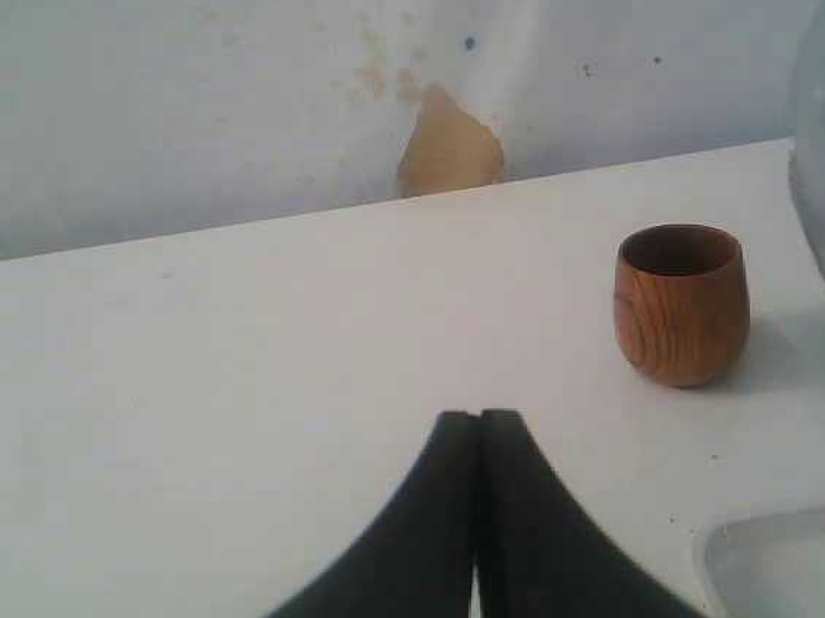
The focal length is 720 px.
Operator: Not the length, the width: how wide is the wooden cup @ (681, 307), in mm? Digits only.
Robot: 71
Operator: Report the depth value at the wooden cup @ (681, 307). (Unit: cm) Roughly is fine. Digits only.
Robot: 38
